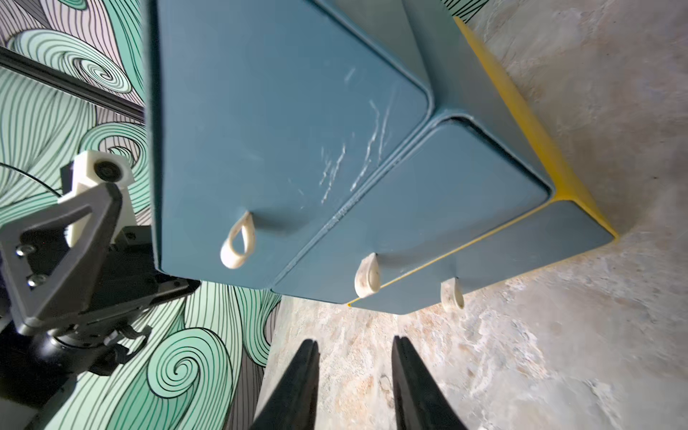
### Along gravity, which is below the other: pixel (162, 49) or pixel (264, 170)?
Pixel (264, 170).

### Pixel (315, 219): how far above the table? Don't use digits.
Sixteen centimetres.

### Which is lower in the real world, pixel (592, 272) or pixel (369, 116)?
Pixel (592, 272).

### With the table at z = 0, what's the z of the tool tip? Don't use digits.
Fourteen centimetres.

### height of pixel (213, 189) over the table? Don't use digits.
Twenty centimetres.

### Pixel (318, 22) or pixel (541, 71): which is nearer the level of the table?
Pixel (541, 71).

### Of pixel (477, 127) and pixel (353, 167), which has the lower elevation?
Pixel (477, 127).

